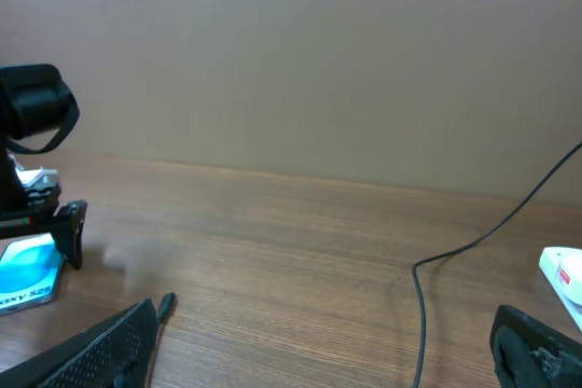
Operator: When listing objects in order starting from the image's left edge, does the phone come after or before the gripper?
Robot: before
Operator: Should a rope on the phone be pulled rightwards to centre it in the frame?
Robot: yes
